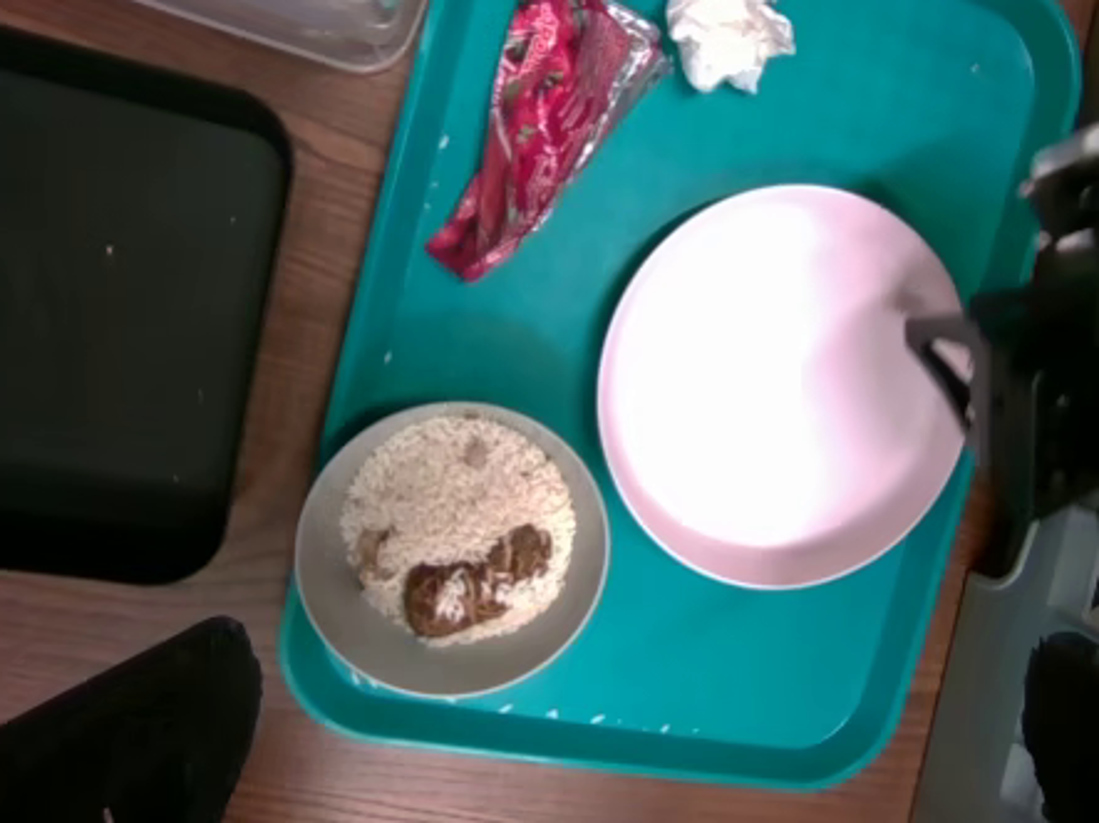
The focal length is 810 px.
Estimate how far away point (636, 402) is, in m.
0.361
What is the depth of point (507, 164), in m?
0.328
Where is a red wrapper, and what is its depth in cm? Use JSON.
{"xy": [537, 115], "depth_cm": 32.9}
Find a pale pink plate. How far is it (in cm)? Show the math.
Pixel: (785, 387)
Endpoints: (772, 188), (787, 589)
Size in the image = √((787 - 772)² + (589 - 188)²) = 401 px
Actual size ≈ 19.0 cm
Depth = focal length × actual size / size in the image = 810 × 19.0 / 401 = 38.4 cm
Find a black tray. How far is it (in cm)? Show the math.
Pixel: (50, 303)
Endpoints: (15, 570), (74, 47)
Size in the image = √((74 - 15)² + (570 - 47)²) = 526 px
Actual size ≈ 20.3 cm
Depth = focal length × actual size / size in the image = 810 × 20.3 / 526 = 31.3 cm
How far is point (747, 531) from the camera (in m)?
0.390
